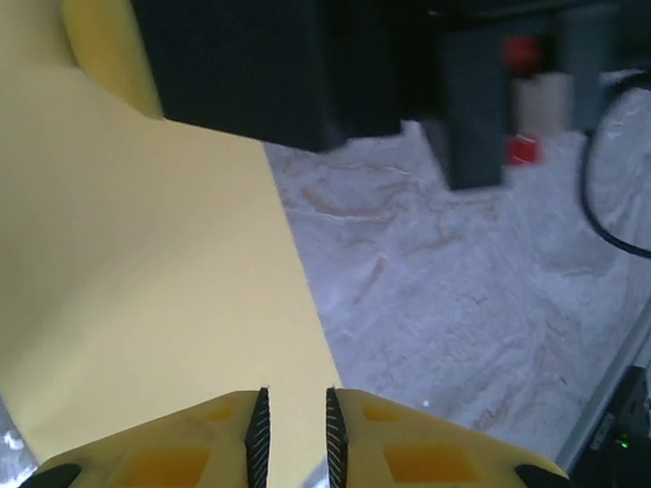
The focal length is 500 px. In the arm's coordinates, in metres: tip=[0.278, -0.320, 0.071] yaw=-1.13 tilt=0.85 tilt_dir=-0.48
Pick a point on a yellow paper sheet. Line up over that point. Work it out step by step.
Yellow paper sheet: at (116, 254)
Where the gripper would land: (155, 360)
Offset right in the image: about -0.012 m
Offset up in the image: about 0.029 m
Image right, in the arm's axes = (cos(yaw), sin(yaw)) = (cos(-1.13), sin(-1.13)) = (0.427, -0.904)
Image up, in the arm's axes = (-sin(yaw), cos(yaw)) = (0.904, 0.427)
Move = offset right * image right + offset up * image up = -0.012 * (0.427, -0.904) + 0.029 * (0.904, 0.427) = (0.021, 0.023) m
New position = tip + move = (0.278, -0.320) + (0.021, 0.023) = (0.299, -0.297) m
Distance to move = sqrt(0.021^2 + 0.023^2) = 0.031 m
Lined up already (within 0.02 m)? 0.031 >= 0.02, so no
